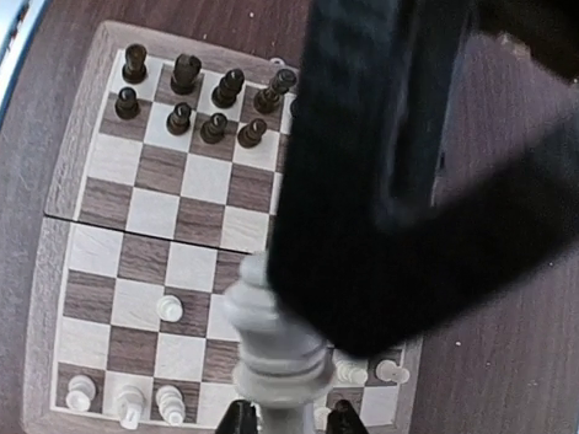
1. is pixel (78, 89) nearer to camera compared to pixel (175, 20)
Yes
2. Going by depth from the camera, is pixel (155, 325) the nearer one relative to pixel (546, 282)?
Yes
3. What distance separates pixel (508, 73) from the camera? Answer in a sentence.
Its depth is about 17.6 inches.
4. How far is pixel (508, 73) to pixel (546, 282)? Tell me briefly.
About 10.1 inches.
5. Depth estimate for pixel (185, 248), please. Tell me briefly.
Depth: 10.2 inches.
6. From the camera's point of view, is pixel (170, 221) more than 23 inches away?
No
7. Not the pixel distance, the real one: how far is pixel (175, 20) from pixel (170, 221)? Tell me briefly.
Straight line: 6.5 inches.
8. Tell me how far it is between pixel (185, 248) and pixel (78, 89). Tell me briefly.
Around 5.0 inches, point to point.
